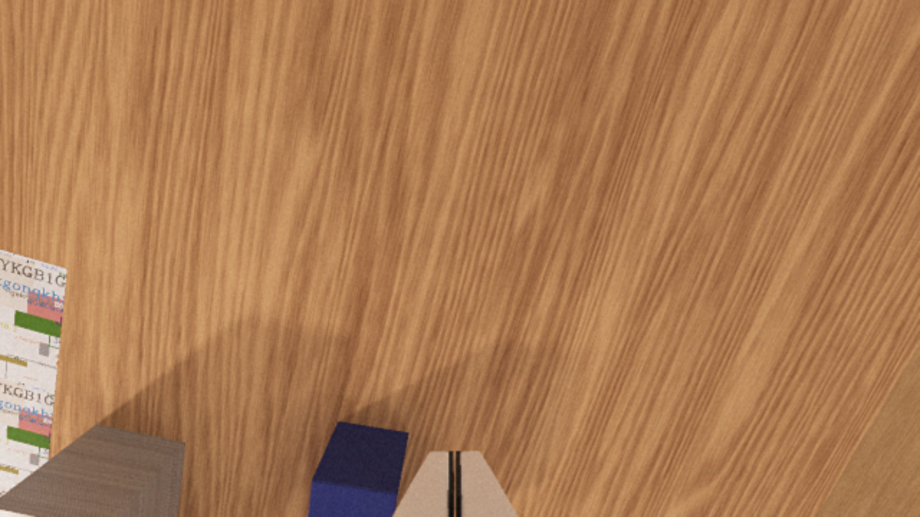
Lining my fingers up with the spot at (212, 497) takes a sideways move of 170 mm to the left.
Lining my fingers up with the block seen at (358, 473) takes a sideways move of 55 mm to the left.
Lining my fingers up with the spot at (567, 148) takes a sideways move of 63 mm to the right.
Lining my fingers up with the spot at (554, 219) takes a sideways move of 58 mm to the right.
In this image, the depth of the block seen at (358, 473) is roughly 244 mm.
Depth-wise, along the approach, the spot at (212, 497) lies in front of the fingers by 142 mm.
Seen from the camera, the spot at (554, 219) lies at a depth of 250 mm.
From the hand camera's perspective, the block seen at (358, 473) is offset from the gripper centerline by 76 mm down.
